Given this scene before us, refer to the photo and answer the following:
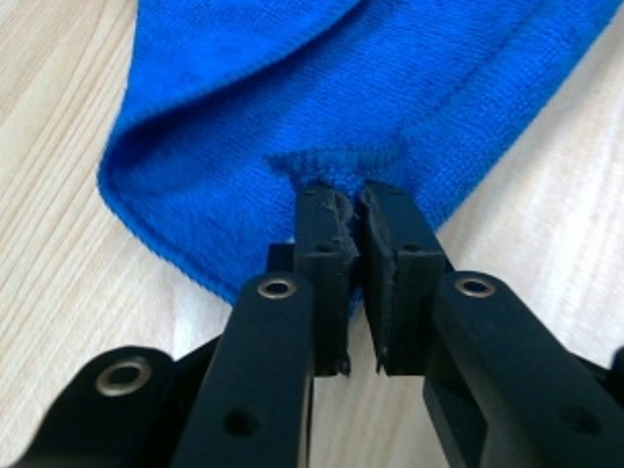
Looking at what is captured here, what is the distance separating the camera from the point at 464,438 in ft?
0.225

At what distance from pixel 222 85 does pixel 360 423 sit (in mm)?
113

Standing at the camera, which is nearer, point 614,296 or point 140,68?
point 614,296

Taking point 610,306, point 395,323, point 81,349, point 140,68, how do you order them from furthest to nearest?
1. point 140,68
2. point 81,349
3. point 610,306
4. point 395,323

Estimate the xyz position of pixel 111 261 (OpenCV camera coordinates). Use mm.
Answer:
(-66, 9, 147)

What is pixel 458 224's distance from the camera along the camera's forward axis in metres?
0.125

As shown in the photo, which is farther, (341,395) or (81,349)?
(81,349)

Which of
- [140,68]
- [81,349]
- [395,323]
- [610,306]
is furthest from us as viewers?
[140,68]

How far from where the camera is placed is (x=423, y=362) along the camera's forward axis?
8.4 cm

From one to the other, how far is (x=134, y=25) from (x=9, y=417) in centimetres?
15.2

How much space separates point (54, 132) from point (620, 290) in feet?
0.646

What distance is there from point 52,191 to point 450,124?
14.0 centimetres

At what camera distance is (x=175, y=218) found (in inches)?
5.36

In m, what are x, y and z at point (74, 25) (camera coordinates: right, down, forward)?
(-0.102, -0.090, 0.192)

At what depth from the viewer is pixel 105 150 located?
0.141 metres

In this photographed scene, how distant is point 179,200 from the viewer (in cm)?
14.0

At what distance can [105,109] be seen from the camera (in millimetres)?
171

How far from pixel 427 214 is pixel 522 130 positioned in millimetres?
38

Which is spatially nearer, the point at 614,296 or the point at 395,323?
the point at 395,323

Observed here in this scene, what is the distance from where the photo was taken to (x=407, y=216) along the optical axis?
93 millimetres

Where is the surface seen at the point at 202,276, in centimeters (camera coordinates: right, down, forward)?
(-3.0, 1.1, 12.2)

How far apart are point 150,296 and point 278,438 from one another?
10.2 centimetres

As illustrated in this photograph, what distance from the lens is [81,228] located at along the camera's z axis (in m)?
0.154
